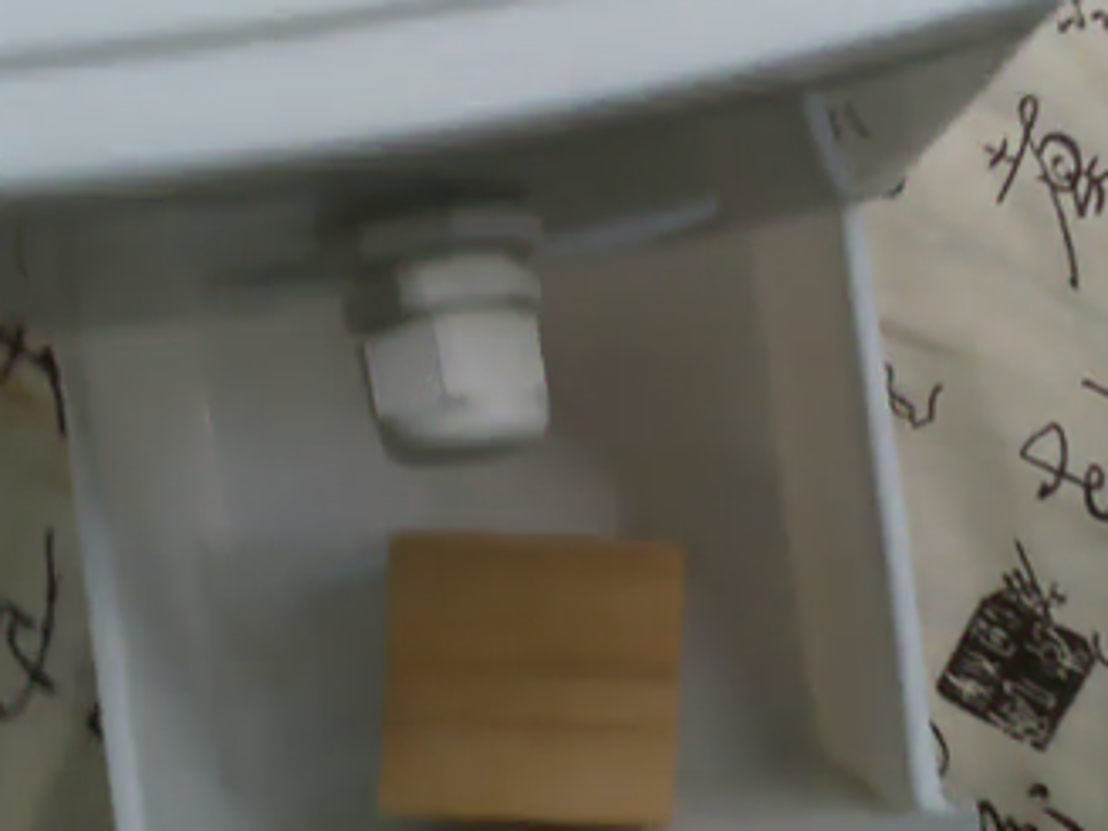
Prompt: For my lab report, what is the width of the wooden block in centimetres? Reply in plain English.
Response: The real-world width of the wooden block is close to 5.9 centimeters.

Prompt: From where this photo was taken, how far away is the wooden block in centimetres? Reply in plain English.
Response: From the lens, the wooden block is about 31.3 centimeters away.

